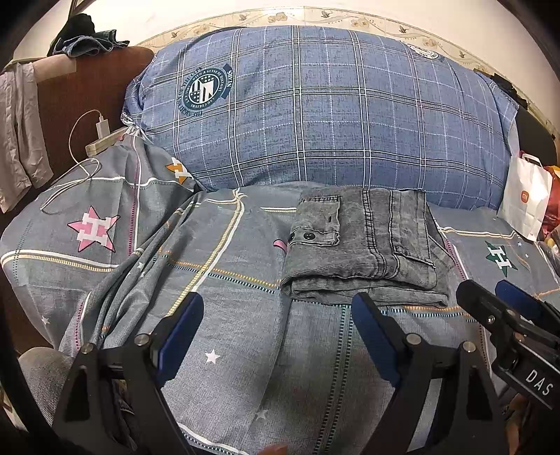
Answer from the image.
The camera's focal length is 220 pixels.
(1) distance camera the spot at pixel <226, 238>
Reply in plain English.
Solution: Close to 353 millimeters.
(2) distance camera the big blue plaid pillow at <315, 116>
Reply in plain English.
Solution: Close to 440 millimeters.
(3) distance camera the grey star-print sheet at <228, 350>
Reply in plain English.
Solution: Close to 206 millimeters.
